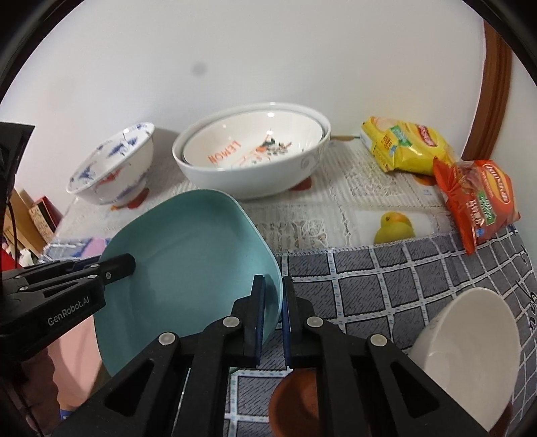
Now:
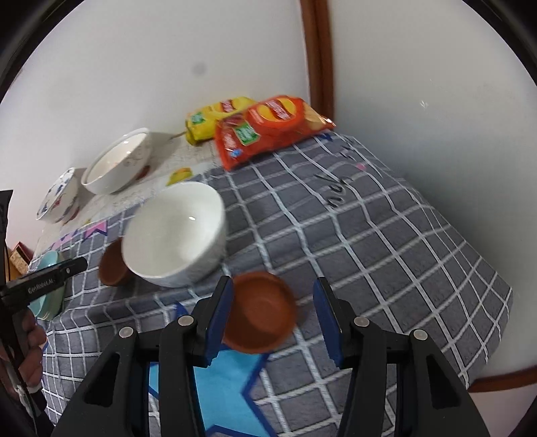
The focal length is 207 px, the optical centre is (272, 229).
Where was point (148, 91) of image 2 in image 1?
[317, 58]
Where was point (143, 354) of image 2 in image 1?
on the gripper
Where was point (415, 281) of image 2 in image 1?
out of view
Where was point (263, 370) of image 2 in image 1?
out of view
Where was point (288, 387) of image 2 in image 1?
out of view
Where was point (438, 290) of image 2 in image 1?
out of view
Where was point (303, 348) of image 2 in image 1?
out of view
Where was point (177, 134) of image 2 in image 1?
[336, 137]
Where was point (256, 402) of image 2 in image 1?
out of view
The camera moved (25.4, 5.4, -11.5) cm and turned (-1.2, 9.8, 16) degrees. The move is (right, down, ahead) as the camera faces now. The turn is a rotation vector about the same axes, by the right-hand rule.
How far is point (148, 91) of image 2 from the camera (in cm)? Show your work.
Match in image 1: (317, 58)
Lens distortion: too large to triangulate
Estimated depth ≈ 35.2 cm
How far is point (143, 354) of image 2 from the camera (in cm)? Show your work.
Match in image 1: it moves with the camera, so can't triangulate
Estimated depth ≈ 5.8 cm
